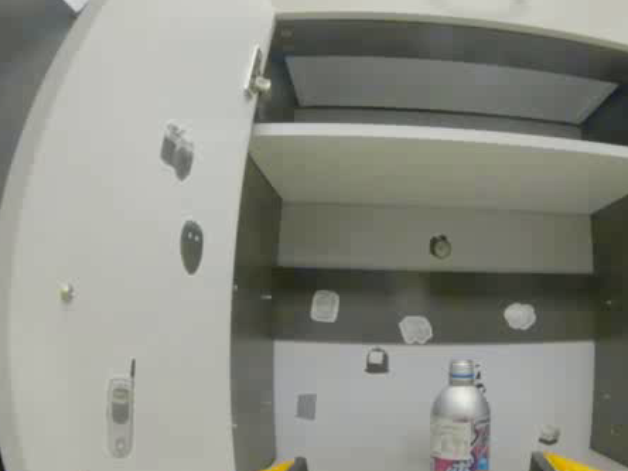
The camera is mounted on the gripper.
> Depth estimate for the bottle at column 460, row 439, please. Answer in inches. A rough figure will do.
Somewhere near 14 inches.
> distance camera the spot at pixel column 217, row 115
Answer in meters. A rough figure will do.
Estimated at 0.35 meters.
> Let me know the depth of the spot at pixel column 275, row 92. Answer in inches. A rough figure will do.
Depth: 21 inches.
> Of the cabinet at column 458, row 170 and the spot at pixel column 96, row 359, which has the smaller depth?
Going with the spot at pixel column 96, row 359.
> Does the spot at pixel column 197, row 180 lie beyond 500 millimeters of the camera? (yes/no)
no
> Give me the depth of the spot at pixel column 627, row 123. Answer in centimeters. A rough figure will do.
It's roughly 49 centimeters from the lens.
